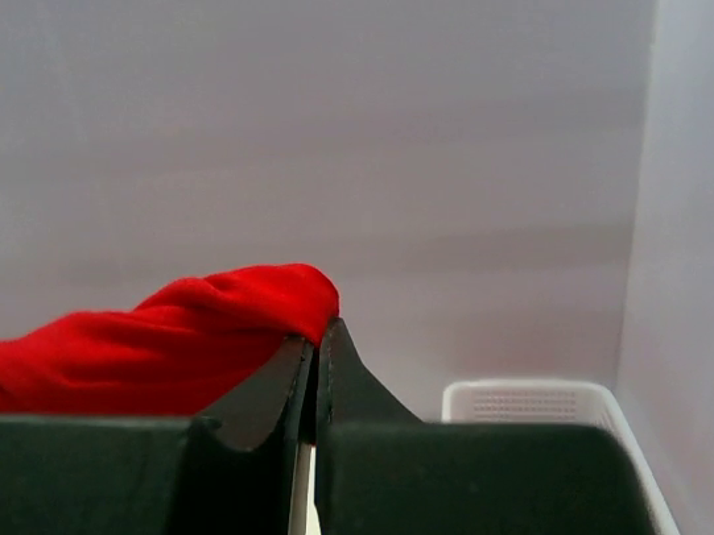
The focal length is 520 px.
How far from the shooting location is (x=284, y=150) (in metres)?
0.770

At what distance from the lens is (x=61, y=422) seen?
34 mm

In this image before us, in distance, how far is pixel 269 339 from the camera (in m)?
0.134

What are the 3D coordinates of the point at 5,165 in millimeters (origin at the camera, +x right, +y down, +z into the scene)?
(-582, -170, 833)

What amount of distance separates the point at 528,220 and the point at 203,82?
1.693 ft

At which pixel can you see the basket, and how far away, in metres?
(541, 402), 0.858 metres

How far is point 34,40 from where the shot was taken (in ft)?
2.452

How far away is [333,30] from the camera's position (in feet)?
2.287

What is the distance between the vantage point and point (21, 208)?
0.862 meters

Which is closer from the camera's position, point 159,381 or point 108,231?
point 159,381

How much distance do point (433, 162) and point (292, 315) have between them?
65.5 cm

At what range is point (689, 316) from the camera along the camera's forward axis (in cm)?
59.6

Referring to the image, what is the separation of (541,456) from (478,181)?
2.470ft

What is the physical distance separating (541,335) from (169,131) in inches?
26.26

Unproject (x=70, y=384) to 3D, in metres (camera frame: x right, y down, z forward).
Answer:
(-0.076, 0.031, 0.134)

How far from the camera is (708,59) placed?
1.770ft

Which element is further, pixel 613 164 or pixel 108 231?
pixel 108 231

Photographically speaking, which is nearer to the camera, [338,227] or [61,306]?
[338,227]

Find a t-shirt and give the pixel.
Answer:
(145, 343)
